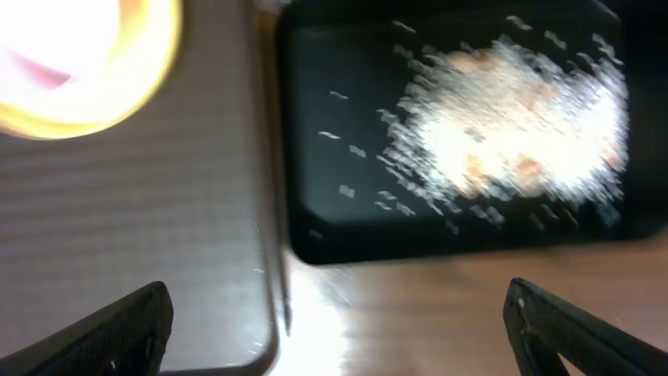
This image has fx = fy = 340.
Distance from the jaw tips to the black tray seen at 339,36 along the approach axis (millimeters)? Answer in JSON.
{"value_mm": 217}
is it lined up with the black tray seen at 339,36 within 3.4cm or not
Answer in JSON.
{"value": false}
